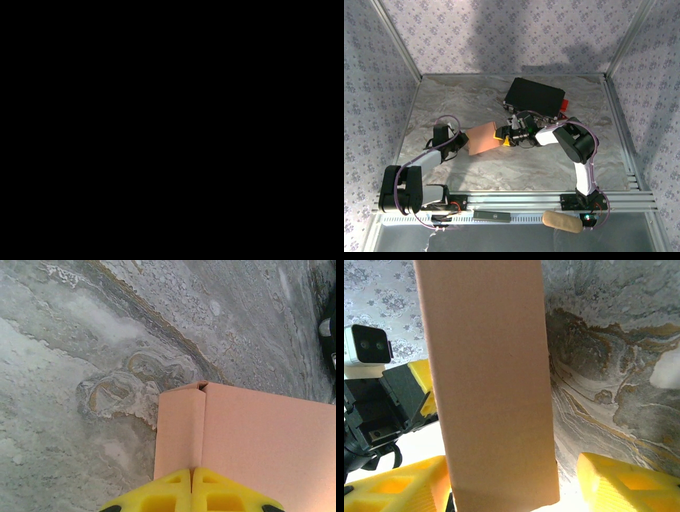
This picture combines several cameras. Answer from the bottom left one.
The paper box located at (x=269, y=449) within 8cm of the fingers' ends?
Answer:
yes
